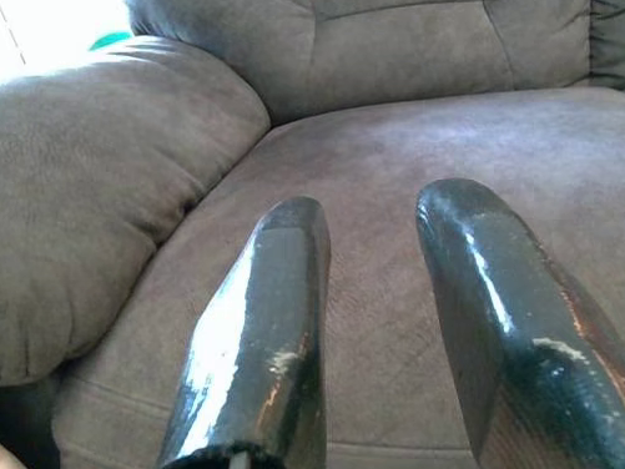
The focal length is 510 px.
* **depth of the seat cushion located at 434,152:** 430 millimetres
* **range to the spot at pixel 10,267:** 289 millimetres
* **more distant of the spot at pixel 177,257 / the spot at pixel 585,261:** The spot at pixel 177,257
* **camera-to-spot at pixel 137,237 distance:** 376 millimetres
* **the spot at pixel 66,200 depth estimate:** 338 millimetres
* **more remote of the spot at pixel 397,338 and the spot at pixel 222,161:** The spot at pixel 222,161
